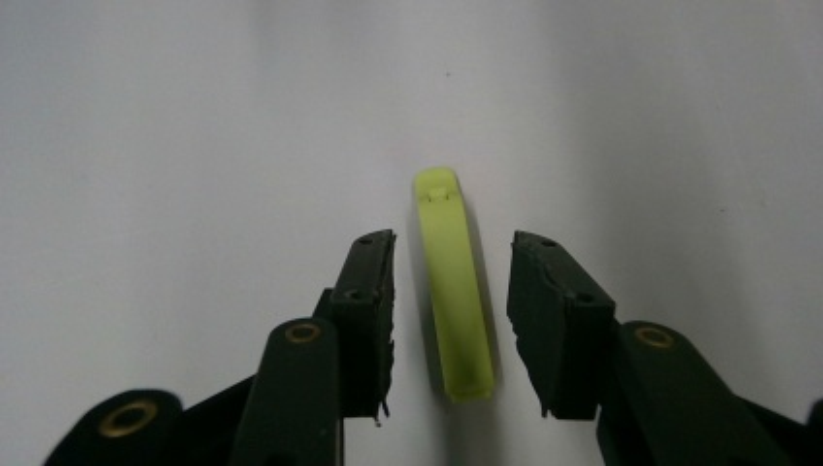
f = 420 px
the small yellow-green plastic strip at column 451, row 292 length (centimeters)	7
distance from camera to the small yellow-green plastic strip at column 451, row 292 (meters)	0.12
